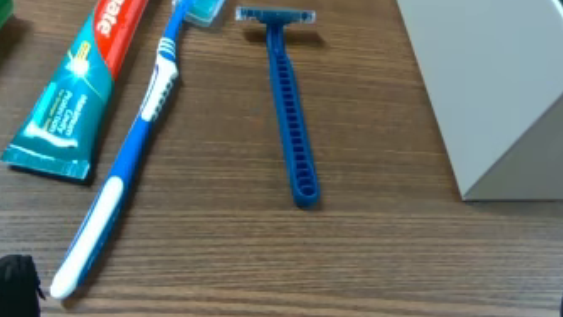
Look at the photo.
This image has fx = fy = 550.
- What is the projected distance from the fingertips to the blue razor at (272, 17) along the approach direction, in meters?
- 0.209 meters
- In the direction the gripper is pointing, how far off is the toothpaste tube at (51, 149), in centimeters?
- 11.7 centimeters
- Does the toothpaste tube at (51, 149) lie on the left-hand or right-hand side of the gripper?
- left
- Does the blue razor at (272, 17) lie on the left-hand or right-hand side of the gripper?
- left
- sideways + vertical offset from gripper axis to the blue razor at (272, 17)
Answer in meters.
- left: 0.017 meters; down: 0.023 meters
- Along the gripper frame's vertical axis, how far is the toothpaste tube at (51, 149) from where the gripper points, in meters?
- down: 0.047 meters
